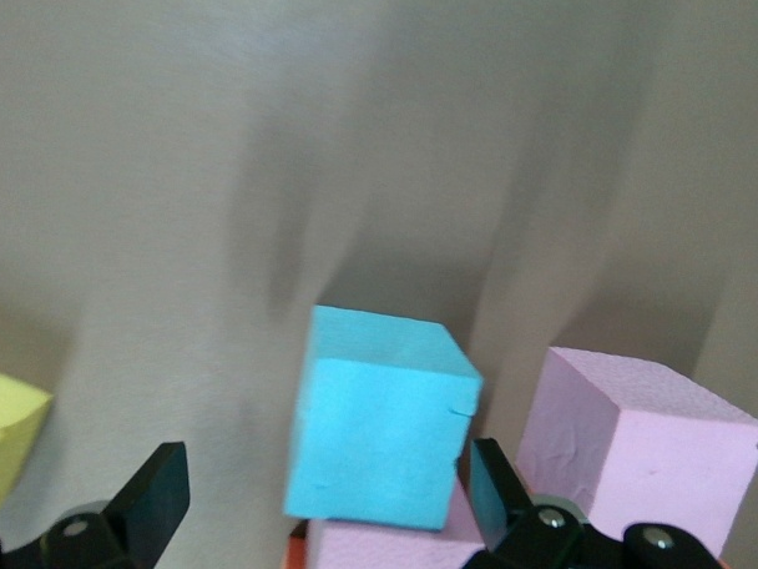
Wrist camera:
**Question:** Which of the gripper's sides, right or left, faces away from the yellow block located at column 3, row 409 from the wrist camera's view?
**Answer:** Right.

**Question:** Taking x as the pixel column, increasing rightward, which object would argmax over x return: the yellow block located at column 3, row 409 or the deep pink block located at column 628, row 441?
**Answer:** The deep pink block.

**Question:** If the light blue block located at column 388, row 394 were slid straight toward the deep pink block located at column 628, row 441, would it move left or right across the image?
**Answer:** Right.

